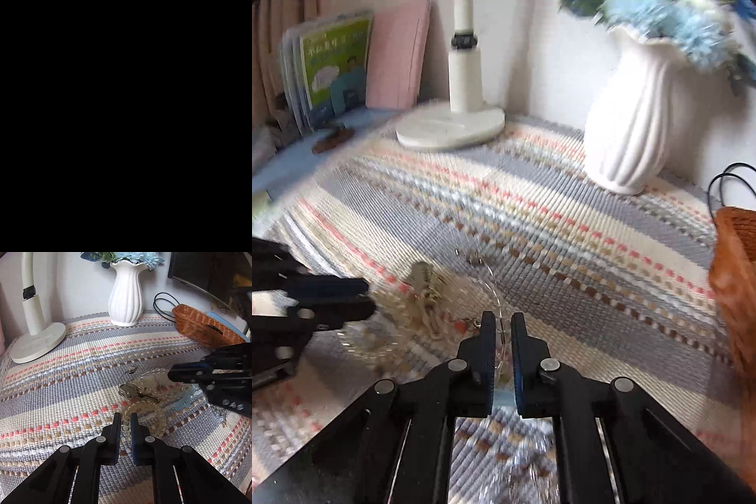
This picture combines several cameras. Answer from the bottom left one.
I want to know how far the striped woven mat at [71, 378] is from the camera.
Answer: I'd estimate 16.8cm.
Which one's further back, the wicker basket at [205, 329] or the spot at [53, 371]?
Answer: My answer is the wicker basket at [205, 329].
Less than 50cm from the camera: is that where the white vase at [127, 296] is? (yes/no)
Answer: yes
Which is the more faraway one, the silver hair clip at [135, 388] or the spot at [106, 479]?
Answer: The silver hair clip at [135, 388] is more distant.
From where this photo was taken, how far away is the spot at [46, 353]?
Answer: The spot at [46, 353] sits about 20.5cm away.
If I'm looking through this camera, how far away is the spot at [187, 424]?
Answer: Roughly 13.3cm.
